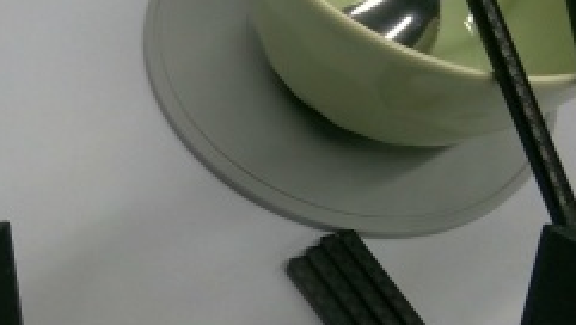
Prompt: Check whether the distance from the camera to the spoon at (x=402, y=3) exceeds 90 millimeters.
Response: Yes

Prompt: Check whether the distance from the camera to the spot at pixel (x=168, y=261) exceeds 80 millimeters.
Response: Yes

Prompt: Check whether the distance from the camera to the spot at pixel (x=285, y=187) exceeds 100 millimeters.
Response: Yes

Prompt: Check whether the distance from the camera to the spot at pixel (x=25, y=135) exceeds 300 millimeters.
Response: No

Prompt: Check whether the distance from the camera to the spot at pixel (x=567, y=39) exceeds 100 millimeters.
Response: Yes

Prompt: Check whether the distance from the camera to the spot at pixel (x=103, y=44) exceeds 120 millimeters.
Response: Yes

